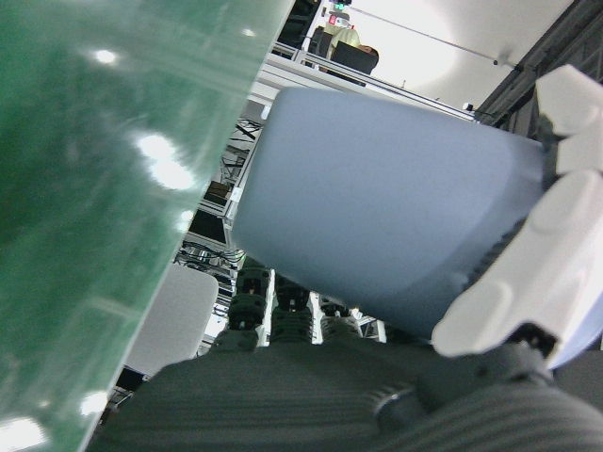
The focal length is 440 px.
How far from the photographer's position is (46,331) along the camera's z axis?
171 mm

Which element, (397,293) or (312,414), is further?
(397,293)

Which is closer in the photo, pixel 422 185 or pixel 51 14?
pixel 422 185

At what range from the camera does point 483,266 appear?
90 mm

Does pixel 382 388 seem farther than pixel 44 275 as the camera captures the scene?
No

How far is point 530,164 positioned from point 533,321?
0.136 ft

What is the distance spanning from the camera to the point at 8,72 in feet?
0.397

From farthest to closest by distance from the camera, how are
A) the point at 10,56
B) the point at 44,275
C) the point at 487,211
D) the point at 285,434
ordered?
the point at 44,275 > the point at 10,56 > the point at 487,211 > the point at 285,434

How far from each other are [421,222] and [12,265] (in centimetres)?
13.2

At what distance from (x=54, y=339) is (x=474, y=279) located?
0.544 ft

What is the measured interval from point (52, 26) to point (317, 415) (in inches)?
5.22

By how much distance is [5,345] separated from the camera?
0.493ft

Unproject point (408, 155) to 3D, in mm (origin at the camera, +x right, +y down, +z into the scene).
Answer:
(24, -17, 100)

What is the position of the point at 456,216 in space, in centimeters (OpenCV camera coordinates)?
(3.4, -0.3, 9.6)

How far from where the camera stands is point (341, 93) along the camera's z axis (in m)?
0.115

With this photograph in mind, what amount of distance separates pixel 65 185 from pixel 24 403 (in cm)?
8.8

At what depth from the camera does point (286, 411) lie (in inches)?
3.04

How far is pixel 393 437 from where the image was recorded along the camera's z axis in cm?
6.9

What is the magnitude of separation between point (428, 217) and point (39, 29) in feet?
0.400

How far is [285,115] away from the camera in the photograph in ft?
0.357

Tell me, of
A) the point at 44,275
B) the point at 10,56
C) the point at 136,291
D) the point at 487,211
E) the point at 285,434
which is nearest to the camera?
the point at 285,434

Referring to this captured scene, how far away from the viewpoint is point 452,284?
100 millimetres

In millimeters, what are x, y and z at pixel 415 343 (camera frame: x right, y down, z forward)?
(28, 28, 108)
